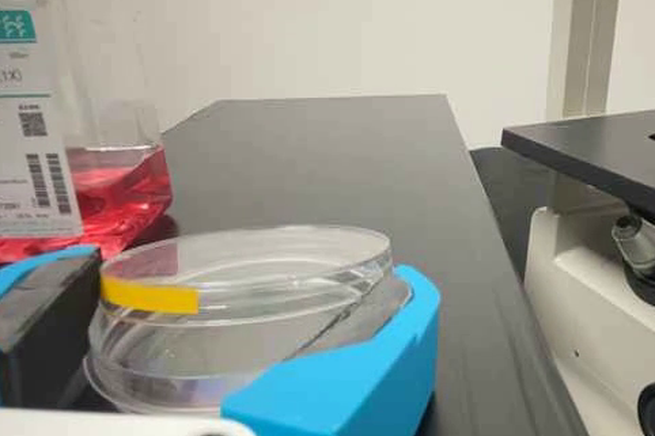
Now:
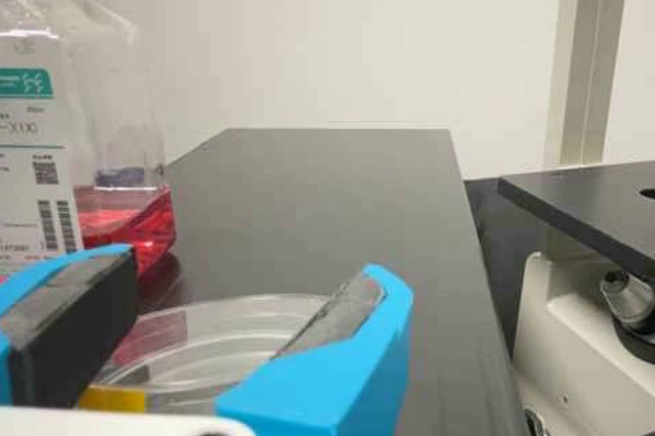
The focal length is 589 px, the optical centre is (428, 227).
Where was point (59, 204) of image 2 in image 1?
[49, 157]
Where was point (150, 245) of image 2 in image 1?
[145, 207]
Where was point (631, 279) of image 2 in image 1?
[643, 223]
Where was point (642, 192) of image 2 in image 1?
[650, 136]
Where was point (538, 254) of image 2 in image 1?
[544, 209]
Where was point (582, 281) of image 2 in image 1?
[590, 234]
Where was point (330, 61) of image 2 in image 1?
[319, 35]
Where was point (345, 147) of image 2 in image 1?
[340, 114]
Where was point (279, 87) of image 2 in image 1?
[268, 63]
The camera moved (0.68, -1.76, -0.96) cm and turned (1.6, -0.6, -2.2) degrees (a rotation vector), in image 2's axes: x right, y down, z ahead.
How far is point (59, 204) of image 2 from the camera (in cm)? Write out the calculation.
Match in image 1: (49, 157)
Lens distortion: small
Corrected for the turn = (49, 157) rotated by (-1.6, 0.6, 2.2) degrees = (61, 160)
Shift in y = 160 - 204 = -44 px
Pixels from centre = 160 - 227 = -67 px
Depth = (focal length * move down - pixels from centre * move ahead) / shift = (589 * (-1.76) - (-67) * (-0.96)) / (-44) = (-1036.64 - 64.32) / (-44) = -1100.96 / (-44) = 25.0 cm
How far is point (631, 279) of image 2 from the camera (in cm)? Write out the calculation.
Match in image 1: (643, 223)
Lens distortion: small
Corrected for the turn = (643, 223) rotated by (-1.6, 0.6, 2.2) degrees = (650, 248)
Shift in y = 248 - 279 = -31 px
Pixels from centre = 248 - 227 = 21 px
Depth = (focal length * move down - pixels from centre * move ahead) / shift = (589 * (-1.76) - 21 * (-0.96)) / (-31) = (-1036.64 - (-20.16)) / (-31) = -1016.48 / (-31) = 32.8 cm
